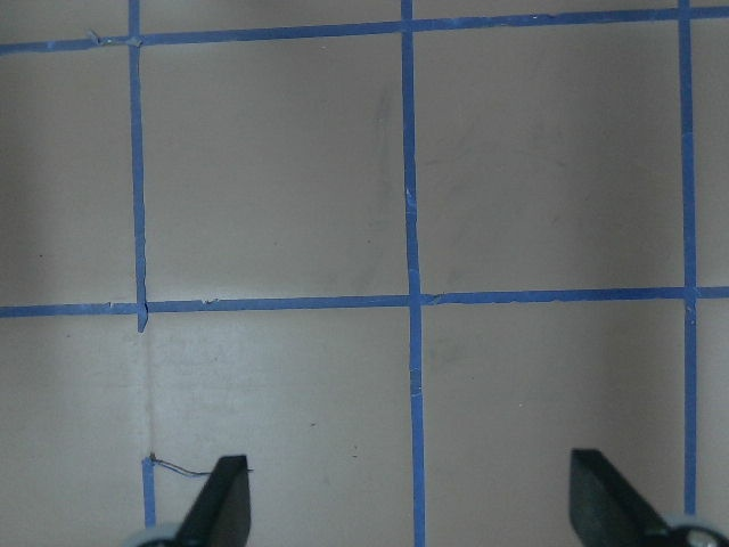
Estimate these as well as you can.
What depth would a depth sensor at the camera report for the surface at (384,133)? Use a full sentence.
The surface at (384,133) has a depth from the camera of 0.465 m.
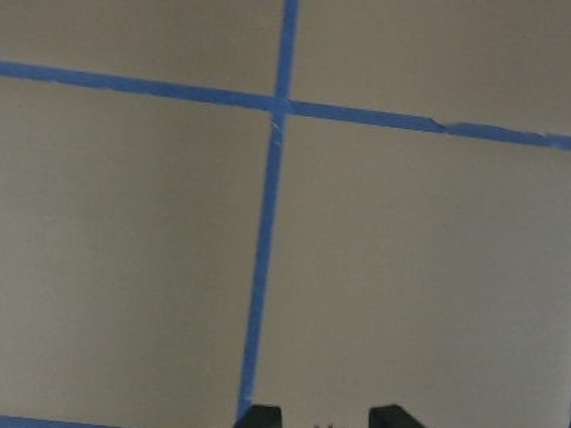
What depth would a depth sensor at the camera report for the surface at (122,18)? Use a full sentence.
The surface at (122,18) has a depth from the camera of 0.432 m.
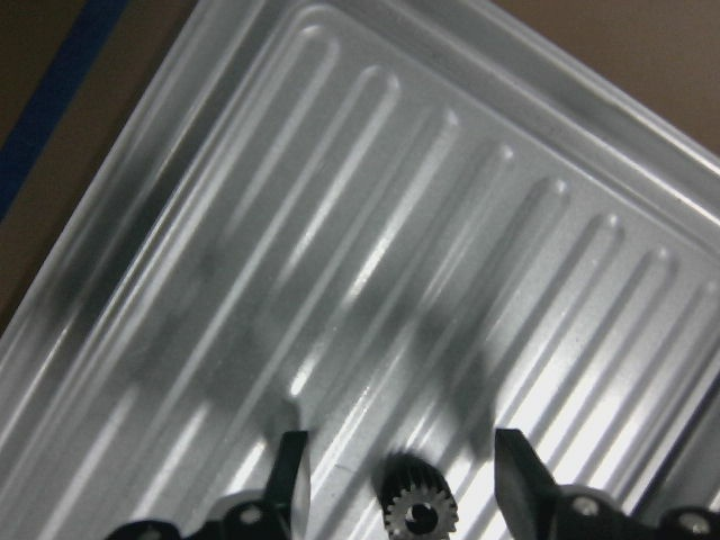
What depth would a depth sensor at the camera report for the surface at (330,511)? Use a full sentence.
The surface at (330,511) has a depth from the camera of 0.158 m.
